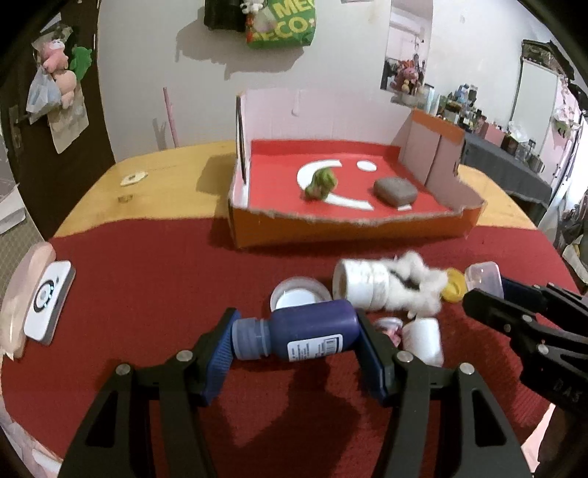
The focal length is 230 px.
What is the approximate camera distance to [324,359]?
0.13m

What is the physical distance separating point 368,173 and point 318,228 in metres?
0.19

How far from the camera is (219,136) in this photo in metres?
1.15

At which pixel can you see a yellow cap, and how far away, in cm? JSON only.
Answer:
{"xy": [456, 289], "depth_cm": 15.8}

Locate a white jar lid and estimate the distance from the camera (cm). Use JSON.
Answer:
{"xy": [300, 294], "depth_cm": 15.9}

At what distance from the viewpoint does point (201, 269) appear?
0.17m

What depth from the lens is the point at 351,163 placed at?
1.056ft

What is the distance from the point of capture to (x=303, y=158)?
1.055ft

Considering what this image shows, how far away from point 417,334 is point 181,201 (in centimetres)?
27.2

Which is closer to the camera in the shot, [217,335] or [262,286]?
[217,335]

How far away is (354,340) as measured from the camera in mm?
96

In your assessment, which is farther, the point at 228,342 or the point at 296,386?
the point at 296,386

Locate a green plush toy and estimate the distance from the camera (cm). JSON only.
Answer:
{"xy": [321, 183], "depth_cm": 22.7}

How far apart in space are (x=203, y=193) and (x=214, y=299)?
0.513 ft

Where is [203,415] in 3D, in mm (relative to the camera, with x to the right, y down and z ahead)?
(-53, 96, 100)

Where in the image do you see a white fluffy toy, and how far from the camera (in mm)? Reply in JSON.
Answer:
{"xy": [419, 287], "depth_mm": 159}

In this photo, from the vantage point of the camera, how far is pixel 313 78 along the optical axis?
3.156 feet

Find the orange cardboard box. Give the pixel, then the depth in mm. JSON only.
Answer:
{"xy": [331, 224], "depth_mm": 161}

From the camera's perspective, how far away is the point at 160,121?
1007 millimetres

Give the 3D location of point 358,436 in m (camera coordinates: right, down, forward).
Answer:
(0.037, 0.106, 0.095)

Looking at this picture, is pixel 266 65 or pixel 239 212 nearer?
pixel 239 212

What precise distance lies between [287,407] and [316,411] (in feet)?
0.06

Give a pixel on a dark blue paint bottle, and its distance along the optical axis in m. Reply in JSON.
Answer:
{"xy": [298, 333], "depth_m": 0.091}
